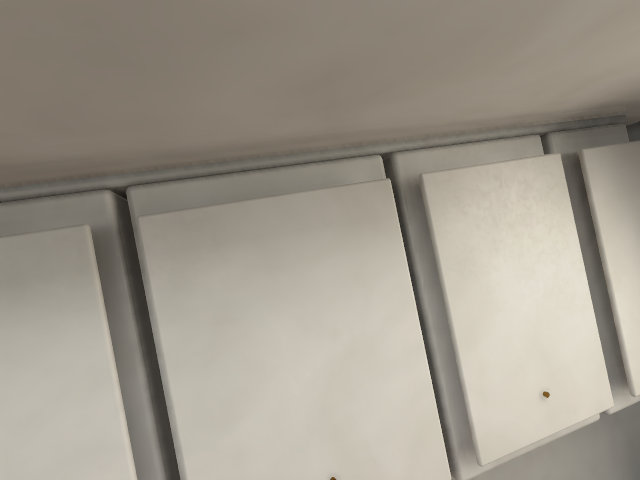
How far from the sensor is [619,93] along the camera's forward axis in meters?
1.00

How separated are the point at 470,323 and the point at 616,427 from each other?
4.609 ft

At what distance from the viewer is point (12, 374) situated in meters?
0.68

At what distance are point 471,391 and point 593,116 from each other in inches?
46.22

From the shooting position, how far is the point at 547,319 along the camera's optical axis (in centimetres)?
104.7

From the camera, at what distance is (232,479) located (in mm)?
773

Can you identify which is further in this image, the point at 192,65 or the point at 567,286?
the point at 567,286

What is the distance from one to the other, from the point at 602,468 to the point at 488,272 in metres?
1.46

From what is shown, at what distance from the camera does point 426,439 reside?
91.0 centimetres

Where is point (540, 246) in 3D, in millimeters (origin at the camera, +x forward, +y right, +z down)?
(1060, 748, 22)

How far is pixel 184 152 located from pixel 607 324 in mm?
1615

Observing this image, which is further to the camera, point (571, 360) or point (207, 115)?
point (571, 360)

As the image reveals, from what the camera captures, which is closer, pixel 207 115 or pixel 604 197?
pixel 207 115

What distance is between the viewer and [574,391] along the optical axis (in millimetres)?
1056

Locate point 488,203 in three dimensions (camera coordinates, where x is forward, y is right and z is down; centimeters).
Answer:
(101.9, 54.9, -11.9)

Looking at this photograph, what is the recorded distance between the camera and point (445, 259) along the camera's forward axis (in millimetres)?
965

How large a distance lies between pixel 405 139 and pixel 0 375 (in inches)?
47.70

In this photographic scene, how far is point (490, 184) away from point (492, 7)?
0.67 m

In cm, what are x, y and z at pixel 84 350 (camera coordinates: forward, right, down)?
(71.4, -53.8, 25.2)

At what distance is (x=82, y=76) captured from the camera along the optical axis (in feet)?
1.40

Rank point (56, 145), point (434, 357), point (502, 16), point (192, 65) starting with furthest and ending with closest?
point (434, 357) → point (56, 145) → point (502, 16) → point (192, 65)

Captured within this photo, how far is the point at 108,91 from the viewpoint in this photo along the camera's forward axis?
0.47m

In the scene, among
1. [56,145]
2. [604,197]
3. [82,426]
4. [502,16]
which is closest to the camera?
[502,16]
